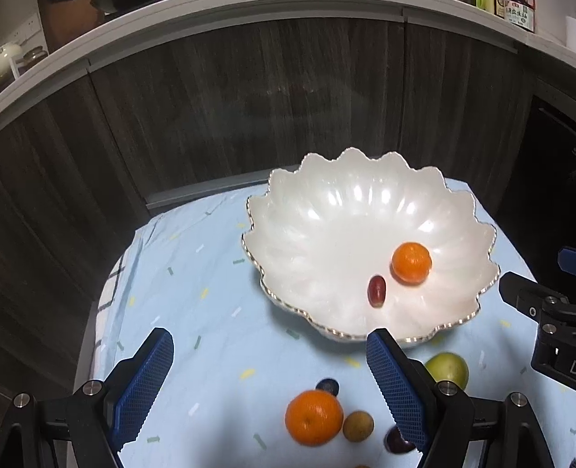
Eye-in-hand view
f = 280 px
[INFO] pixel (141, 111) vs the green fruit at pixel (449, 368) farther: Pixel (141, 111)
[INFO] nearer the camera, pixel (194, 39) or pixel (192, 97): Pixel (194, 39)
[INFO] range to pixel (47, 169): 444 millimetres
[INFO] pixel (371, 304) camera range: 275 millimetres
[INFO] more distant of pixel (398, 34) / pixel (280, 438): Pixel (398, 34)
